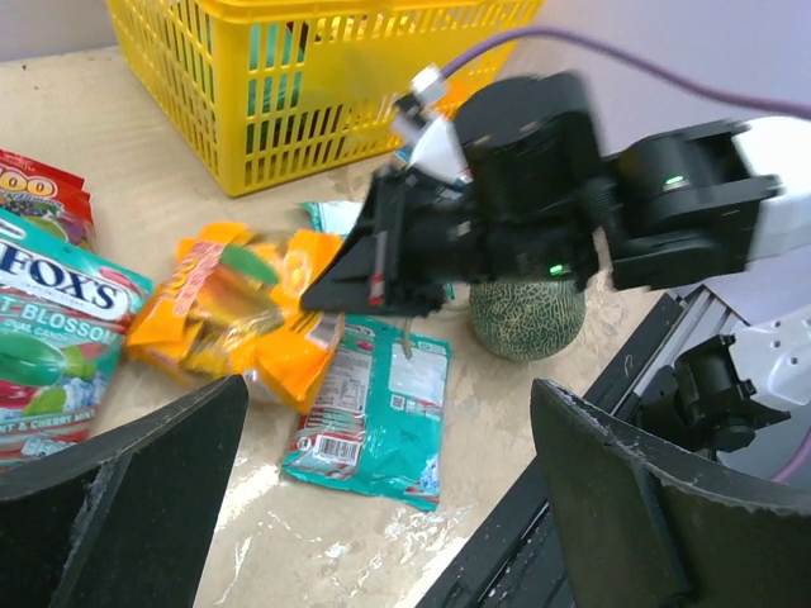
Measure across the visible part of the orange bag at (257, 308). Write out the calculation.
Physical span: about 14.2 cm
Edge pixels: (161, 285), (341, 329)
Span in the image = sqrt((341 - 161)^2 + (329 - 285)^2) = 185 px
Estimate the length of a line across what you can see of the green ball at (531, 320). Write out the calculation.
Physical span: about 10.5 cm
Edge pixels: (473, 322), (583, 320)
Span in the image = sqrt((583 - 473)^2 + (322 - 320)^2) = 110 px
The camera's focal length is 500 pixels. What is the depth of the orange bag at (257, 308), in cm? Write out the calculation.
Distance = focal length * physical span / span in the image = 500 * 14.2 / 185 = 38.4 cm
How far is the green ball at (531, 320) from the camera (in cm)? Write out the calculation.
Distance = focal length * physical span / span in the image = 500 * 10.5 / 110 = 47.7 cm
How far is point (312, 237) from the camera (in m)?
0.405
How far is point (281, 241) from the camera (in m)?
0.406
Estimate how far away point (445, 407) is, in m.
0.484
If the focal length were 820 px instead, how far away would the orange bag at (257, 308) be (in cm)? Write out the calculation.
Distance = focal length * physical span / span in the image = 820 * 14.2 / 185 = 62.9 cm
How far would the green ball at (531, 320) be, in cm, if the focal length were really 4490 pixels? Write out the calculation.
Distance = focal length * physical span / span in the image = 4490 * 10.5 / 110 = 428.6 cm
